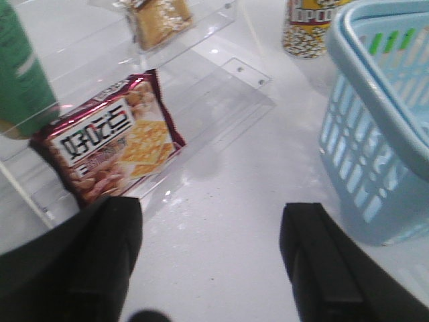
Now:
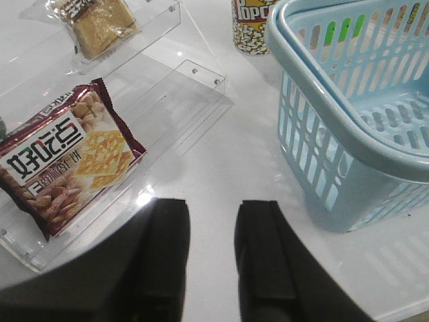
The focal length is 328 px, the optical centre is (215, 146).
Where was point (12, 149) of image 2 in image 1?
[66, 130]
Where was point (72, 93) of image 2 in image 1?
[127, 81]
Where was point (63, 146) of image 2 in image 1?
[112, 132]
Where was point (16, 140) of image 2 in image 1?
[71, 122]
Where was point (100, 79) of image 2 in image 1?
[154, 70]
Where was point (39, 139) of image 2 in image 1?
[92, 123]
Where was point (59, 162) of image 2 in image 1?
[106, 147]
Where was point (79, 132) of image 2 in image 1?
[129, 120]
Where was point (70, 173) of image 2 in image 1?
[114, 158]
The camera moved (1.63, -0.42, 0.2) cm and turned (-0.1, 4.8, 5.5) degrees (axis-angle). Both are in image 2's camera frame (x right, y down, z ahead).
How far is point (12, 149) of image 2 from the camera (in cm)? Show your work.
Match in image 1: (66, 130)
Lens distortion: small
Without the rotation = (66, 130) rotated by (0.1, -4.8, -5.5) degrees = (31, 145)
Disparity in x = 31 - 12 = 19 px
Pixels from centre = 31 - 215 = -184 px
Depth = (focal length * move right - pixels from centre * move ahead) / disparity = (328 * 1.63 - (-184) * 0.2) / 19 = (534.64 - (-36.8)) / 19 = 571.44 / 19 = 30.1 cm
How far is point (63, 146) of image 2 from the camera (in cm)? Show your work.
Match in image 1: (112, 132)
Lens distortion: small
Without the rotation = (112, 132) rotated by (0.1, -4.8, -5.5) degrees = (80, 143)
Disparity in x = 80 - 63 = 17 px
Pixels from centre = 80 - 215 = -135 px
Depth = (focal length * move right - pixels from centre * move ahead) / disparity = (328 * 1.63 - (-135) * 0.2) / 17 = (534.64 - (-27)) / 17 = 561.64 / 17 = 33.0 cm
